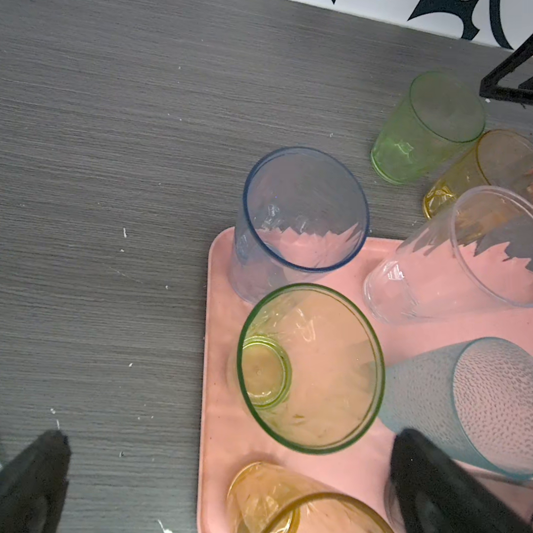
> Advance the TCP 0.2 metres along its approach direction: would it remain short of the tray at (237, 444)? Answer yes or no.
No
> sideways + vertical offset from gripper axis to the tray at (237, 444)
Right: 0.010 metres and down: 0.178 metres
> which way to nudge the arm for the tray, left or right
Right
